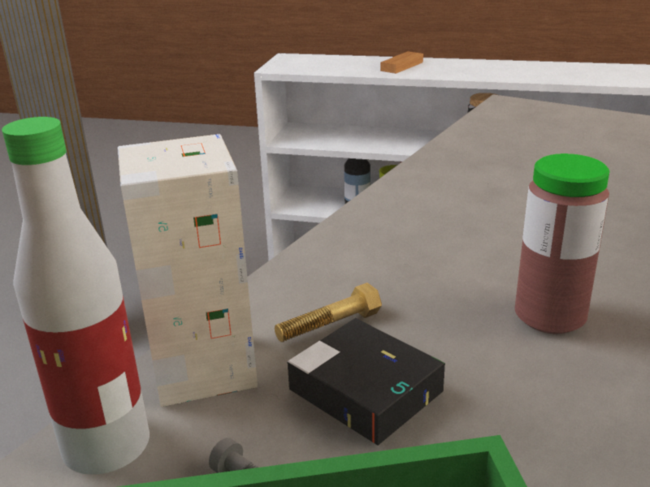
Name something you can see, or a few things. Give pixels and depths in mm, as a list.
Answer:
- bolt [331,313]: 600 mm
- box [366,379]: 506 mm
- jar [561,242]: 548 mm

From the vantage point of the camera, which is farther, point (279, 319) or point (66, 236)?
point (279, 319)

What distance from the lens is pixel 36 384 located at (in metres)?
1.966

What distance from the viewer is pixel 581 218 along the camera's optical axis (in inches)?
21.12

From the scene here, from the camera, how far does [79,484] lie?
465 mm

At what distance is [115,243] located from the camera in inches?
105.53

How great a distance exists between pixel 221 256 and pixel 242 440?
0.130 m

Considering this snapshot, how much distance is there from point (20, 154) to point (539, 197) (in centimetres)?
36.6

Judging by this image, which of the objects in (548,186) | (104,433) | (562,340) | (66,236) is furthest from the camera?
(562,340)

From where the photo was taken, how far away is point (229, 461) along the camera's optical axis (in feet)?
1.502

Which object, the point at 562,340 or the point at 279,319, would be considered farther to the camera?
the point at 279,319

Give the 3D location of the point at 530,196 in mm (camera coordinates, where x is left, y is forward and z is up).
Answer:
(-161, 558, 37)

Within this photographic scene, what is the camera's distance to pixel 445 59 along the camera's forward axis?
1.589m

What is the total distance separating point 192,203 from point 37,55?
55.27 inches

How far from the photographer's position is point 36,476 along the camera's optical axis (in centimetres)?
47.2

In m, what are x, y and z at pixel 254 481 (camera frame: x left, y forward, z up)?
(0.036, 0.365, -0.122)

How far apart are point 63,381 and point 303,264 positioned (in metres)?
0.313

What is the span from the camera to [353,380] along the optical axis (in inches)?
19.91
